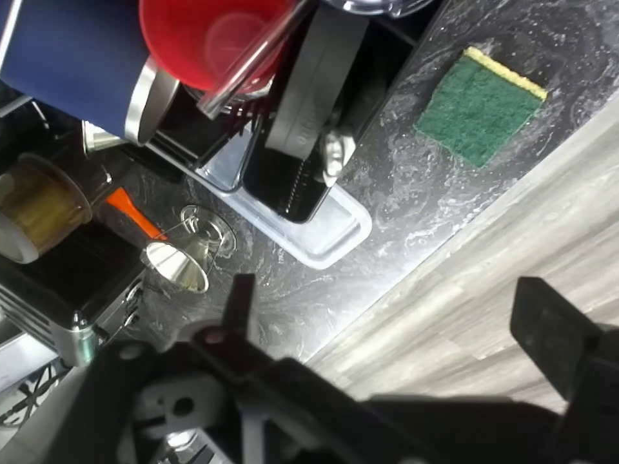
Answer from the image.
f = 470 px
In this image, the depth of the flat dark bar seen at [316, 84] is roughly 20 centimetres.
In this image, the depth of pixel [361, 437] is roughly 7 centimetres.
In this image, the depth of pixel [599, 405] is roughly 9 centimetres.
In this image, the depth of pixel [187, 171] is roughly 37 centimetres.
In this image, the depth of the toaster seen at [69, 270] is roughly 88 centimetres.
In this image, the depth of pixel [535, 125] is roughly 38 centimetres.
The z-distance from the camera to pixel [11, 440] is 134 centimetres.
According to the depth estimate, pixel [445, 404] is 10 centimetres from the camera.
